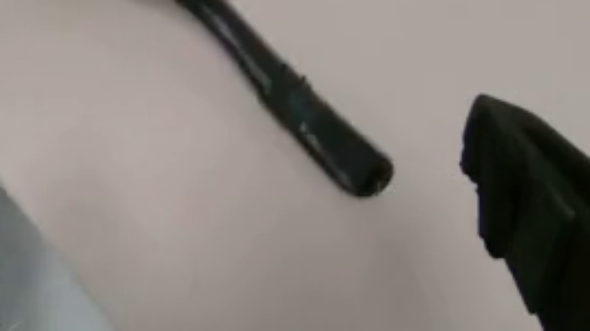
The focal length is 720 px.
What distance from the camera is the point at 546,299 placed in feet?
0.36

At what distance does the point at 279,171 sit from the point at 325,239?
0.03 m

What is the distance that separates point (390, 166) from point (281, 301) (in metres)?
0.05

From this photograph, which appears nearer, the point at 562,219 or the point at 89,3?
the point at 562,219

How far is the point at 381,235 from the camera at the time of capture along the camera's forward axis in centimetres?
23.5

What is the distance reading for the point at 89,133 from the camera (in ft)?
0.67

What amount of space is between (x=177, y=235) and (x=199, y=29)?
0.06 m

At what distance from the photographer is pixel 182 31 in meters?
0.21

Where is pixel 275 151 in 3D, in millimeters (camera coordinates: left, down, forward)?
(7, -5, 224)

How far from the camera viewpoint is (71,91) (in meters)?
0.20

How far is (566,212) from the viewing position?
0.338 feet

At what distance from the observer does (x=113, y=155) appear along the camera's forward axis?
0.675 ft

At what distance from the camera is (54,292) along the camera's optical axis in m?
0.89

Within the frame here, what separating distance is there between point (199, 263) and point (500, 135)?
117 millimetres

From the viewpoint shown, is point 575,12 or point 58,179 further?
point 575,12

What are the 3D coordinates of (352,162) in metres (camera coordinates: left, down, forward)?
(-0.016, -0.001, 0.226)

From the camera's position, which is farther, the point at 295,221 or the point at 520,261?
the point at 295,221

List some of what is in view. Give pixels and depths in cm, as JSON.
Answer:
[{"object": "spoon", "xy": [202, 1], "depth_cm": 20.9}]
